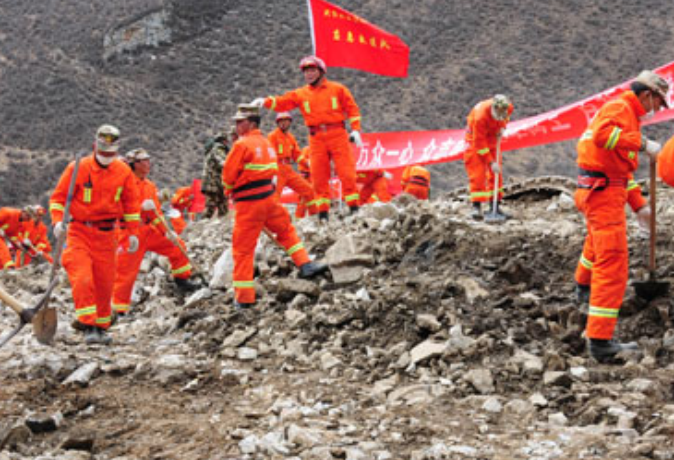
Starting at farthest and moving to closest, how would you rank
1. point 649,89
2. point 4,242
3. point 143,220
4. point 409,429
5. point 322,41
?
1. point 4,242
2. point 322,41
3. point 143,220
4. point 649,89
5. point 409,429

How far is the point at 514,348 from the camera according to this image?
217 inches

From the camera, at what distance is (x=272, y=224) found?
752cm

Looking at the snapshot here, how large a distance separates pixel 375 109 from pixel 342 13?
21.6 m

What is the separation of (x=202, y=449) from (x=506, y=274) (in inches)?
133

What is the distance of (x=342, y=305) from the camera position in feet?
22.2

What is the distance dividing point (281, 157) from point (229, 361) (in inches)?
237

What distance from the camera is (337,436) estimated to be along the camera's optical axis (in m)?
4.39

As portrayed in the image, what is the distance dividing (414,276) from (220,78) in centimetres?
3053

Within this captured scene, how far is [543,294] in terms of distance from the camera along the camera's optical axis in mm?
6591

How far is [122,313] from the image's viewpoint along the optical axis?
28.6ft

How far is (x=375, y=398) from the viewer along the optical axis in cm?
505

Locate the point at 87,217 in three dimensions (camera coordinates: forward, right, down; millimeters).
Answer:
(7249, -2248, -121)

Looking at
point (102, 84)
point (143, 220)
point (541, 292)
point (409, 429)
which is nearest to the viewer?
point (409, 429)

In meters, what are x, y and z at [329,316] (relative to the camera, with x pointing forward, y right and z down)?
(6.61, -0.06, 0.71)

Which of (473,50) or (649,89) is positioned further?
(473,50)

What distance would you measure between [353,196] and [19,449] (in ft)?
21.0

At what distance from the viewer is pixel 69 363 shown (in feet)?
20.2

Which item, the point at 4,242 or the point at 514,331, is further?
the point at 4,242

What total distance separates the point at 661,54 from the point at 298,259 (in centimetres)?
3127

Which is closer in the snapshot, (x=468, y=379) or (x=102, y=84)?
(x=468, y=379)

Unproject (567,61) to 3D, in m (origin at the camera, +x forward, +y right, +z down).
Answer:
(34.56, 10.26, -7.46)

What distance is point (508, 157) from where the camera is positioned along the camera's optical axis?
2859 cm
